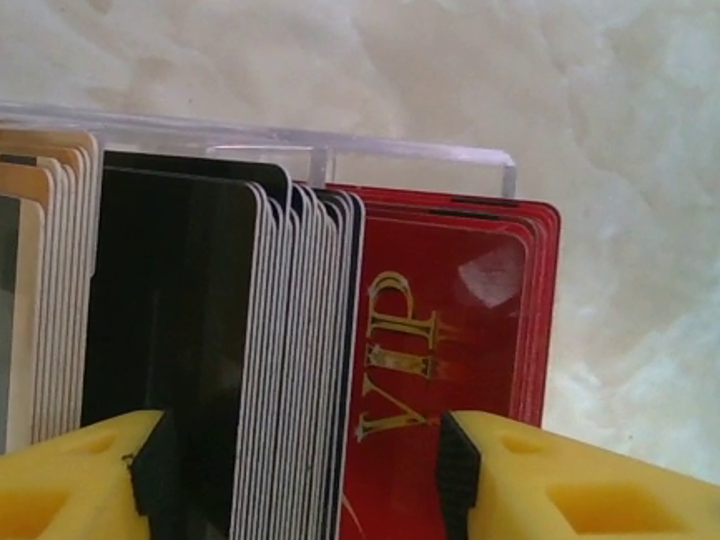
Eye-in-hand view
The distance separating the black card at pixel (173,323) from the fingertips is 2.6 centimetres.
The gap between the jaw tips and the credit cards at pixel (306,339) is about 1.7 centimetres.
